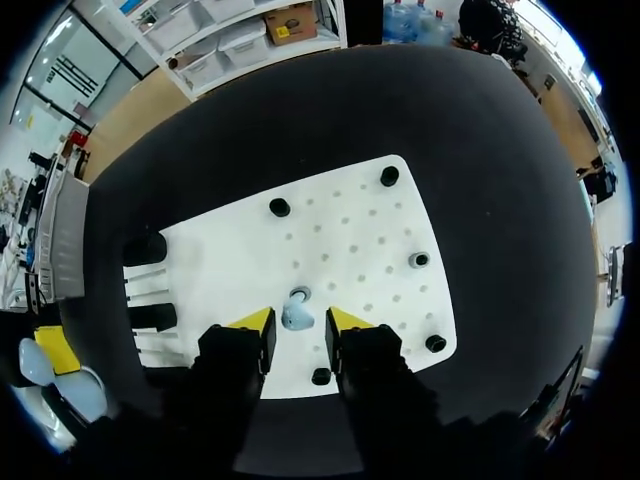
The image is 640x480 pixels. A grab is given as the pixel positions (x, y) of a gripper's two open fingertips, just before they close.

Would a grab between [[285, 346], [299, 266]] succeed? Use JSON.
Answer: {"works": true}

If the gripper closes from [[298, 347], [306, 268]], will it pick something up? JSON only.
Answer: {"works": true}

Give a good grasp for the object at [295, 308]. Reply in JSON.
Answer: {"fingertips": [[273, 310], [331, 302]]}

